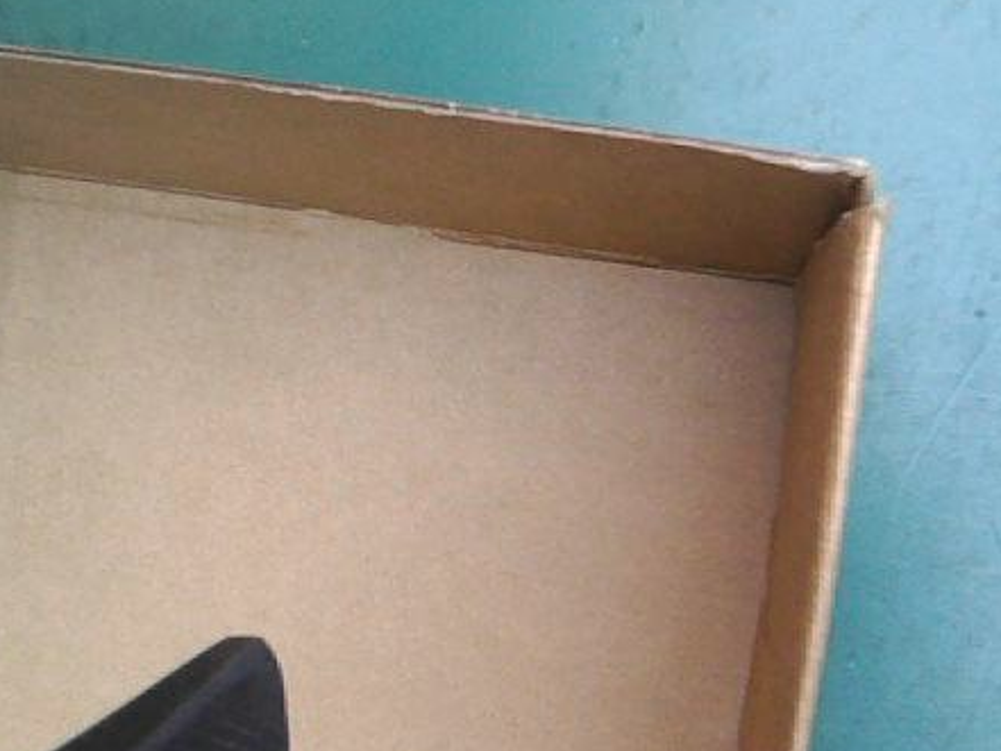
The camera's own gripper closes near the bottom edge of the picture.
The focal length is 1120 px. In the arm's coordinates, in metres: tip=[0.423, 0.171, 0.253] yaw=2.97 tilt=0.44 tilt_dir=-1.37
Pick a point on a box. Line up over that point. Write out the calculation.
Box: pixel (448, 400)
Spot straight below the gripper: (752, 590)
Offset right in the picture ≈ -0.079 m
Offset up in the picture ≈ 0.046 m
Picture right, in the arm's axes = (cos(yaw), sin(yaw)) = (cos(2.97), sin(2.97)) = (-0.985, 0.171)
Picture up, in the arm's axes = (-sin(yaw), cos(yaw)) = (-0.171, -0.985)
Move = offset right × picture right + offset up × picture up = -0.079 × (-0.985, 0.171) + 0.046 × (-0.171, -0.985) = (0.070, -0.059) m
New position = tip + move = (0.423, 0.171) + (0.070, -0.059) = (0.493, 0.112) m
Length of the move = √(0.070² + (-0.059)²) = 0.092 m
Lined up before moving (within 0.02 m)? 0.092 ≥ 0.02, so no
